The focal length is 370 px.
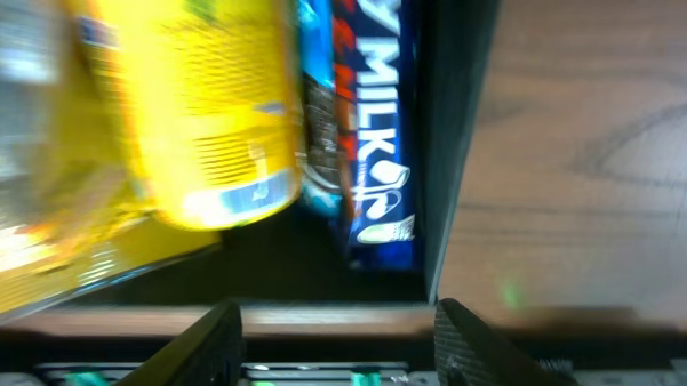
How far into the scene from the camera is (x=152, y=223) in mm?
144

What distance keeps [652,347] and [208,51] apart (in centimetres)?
37.9

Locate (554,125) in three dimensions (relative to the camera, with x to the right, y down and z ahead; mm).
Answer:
(101, -32, 178)

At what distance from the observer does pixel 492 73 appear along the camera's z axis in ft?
0.530

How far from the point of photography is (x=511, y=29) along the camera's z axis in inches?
5.90

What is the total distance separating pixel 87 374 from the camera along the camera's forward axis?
29.6cm

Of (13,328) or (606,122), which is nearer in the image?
(606,122)

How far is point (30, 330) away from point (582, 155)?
41.6 centimetres

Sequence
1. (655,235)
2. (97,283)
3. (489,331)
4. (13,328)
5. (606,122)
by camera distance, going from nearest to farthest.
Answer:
1. (489,331)
2. (97,283)
3. (606,122)
4. (655,235)
5. (13,328)

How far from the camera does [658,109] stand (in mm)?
173

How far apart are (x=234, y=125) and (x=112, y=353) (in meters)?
0.296

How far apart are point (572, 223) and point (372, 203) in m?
0.158

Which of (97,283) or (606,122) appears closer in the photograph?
(97,283)

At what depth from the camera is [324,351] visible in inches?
11.70

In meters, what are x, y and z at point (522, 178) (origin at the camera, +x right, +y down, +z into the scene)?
(0.095, -0.008, 0.199)

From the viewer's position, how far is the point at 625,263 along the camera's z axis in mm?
244

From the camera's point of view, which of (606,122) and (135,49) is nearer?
(135,49)

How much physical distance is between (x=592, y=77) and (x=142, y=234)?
20.0 centimetres

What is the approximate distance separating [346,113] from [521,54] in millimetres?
93

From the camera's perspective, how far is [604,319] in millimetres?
286

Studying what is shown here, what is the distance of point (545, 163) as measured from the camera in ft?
0.633

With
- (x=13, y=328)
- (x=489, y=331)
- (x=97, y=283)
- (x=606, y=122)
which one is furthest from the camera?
(x=13, y=328)

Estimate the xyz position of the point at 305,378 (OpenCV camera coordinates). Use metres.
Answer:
(-0.030, 0.149, 0.297)
